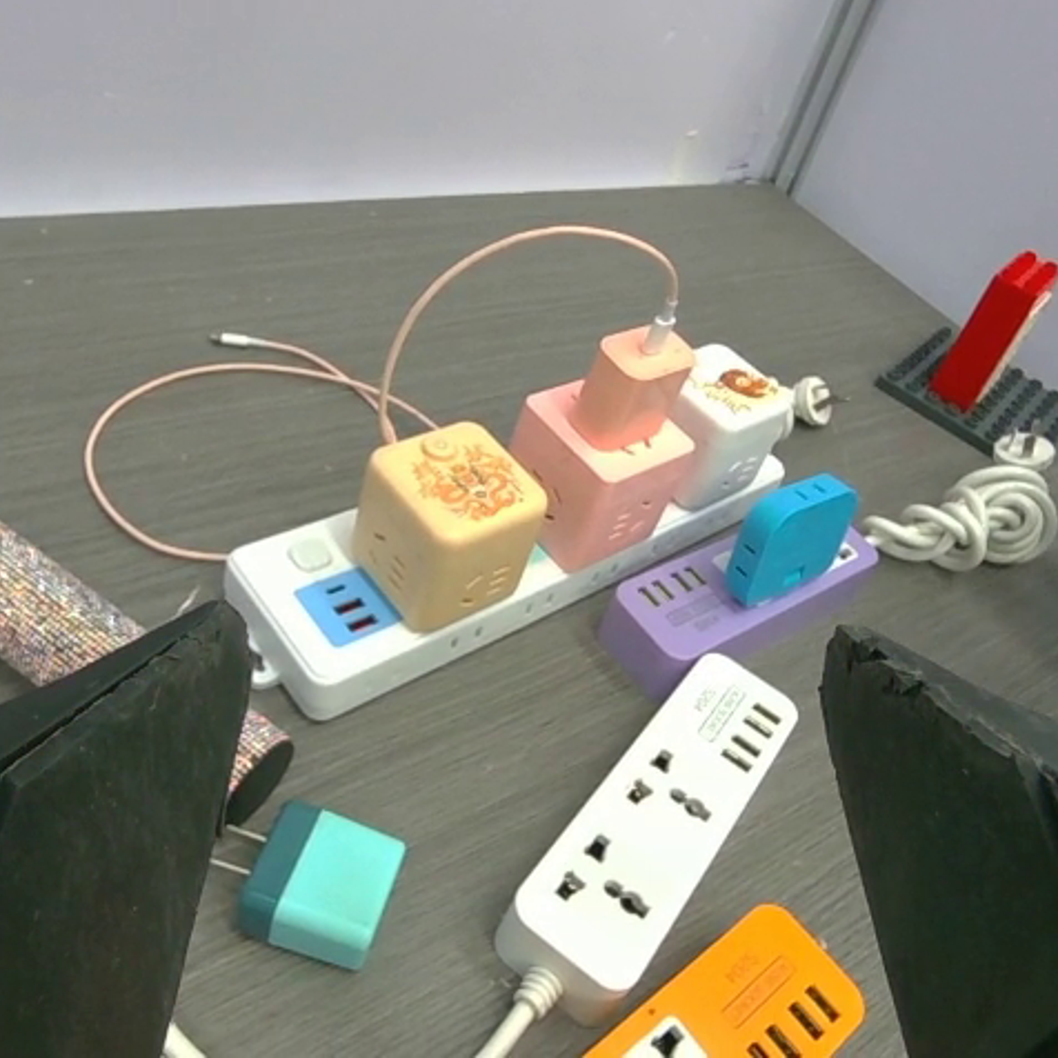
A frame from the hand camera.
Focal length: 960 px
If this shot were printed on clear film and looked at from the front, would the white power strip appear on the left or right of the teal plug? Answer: Right.
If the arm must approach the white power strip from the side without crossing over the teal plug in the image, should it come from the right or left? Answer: Right.
